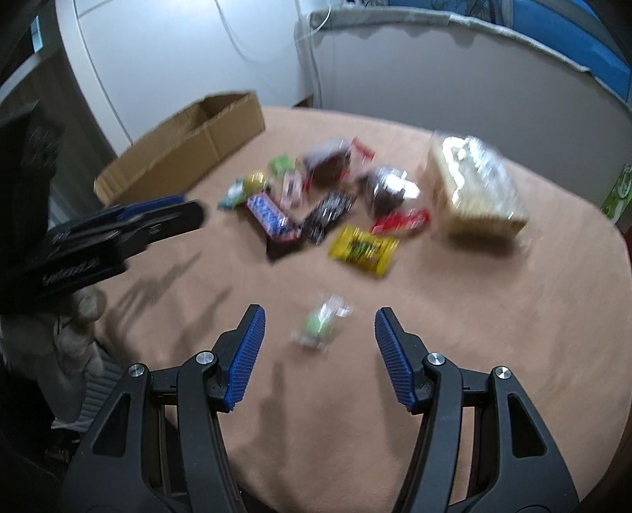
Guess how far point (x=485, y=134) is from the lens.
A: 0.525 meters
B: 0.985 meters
A
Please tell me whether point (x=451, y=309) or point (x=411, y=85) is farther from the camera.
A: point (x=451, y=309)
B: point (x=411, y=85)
B
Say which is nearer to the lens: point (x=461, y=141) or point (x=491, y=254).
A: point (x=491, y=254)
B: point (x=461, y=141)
A
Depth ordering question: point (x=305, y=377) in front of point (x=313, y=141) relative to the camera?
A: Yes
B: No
A
